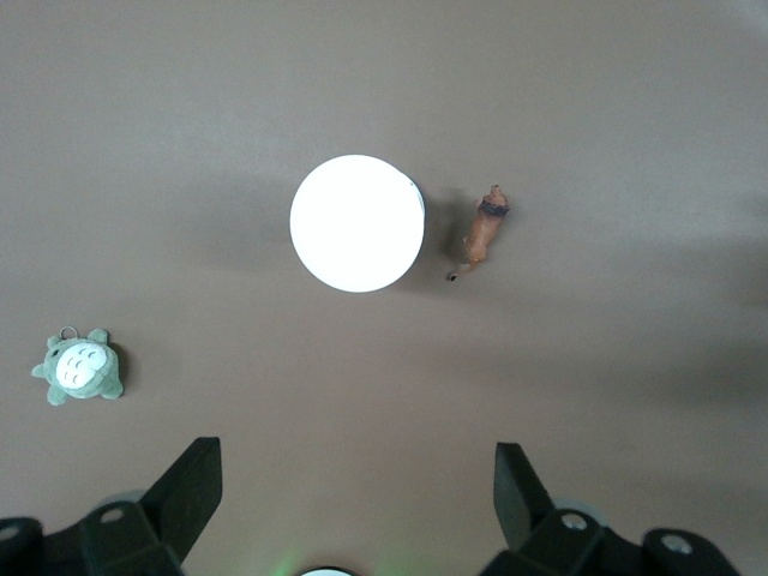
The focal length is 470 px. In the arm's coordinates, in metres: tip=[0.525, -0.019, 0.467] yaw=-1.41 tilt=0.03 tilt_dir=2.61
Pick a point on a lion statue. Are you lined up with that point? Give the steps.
Lion statue: pixel (484, 229)
Spot straight below the gripper: (386, 301)
Gap right in the picture ≈ 0.121 m
Gap up in the picture ≈ 0.092 m
Picture right, in the arm's axes = (cos(yaw), sin(yaw)) = (cos(-1.41), sin(-1.41)) = (0.160, -0.987)
Picture up, in the arm's axes = (-sin(yaw), cos(yaw)) = (0.987, 0.160)
Move = gap right * picture right + gap up * picture up = 0.121 * (0.160, -0.987) + 0.092 * (0.987, 0.160) = (0.110, -0.105) m
Goal = tip + move = (0.525, -0.019) + (0.110, -0.105) = (0.635, -0.124) m
Distance to move = sqrt(0.110^2 + (-0.105)^2) = 0.152 m
Lined up (within 0.02 m)? 0.152 >= 0.02, so no
